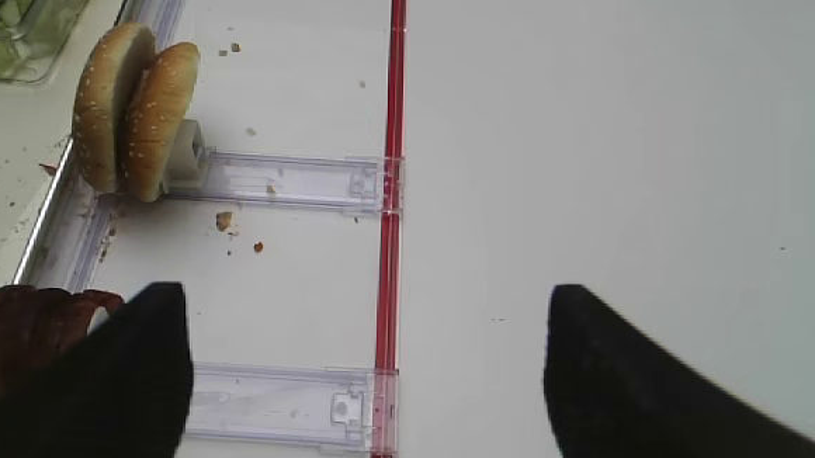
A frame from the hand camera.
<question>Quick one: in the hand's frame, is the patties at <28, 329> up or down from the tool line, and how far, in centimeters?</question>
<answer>9.7 down</answer>
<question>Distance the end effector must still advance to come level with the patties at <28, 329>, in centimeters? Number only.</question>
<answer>13.5</answer>
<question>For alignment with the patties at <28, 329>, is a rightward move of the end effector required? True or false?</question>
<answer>False</answer>
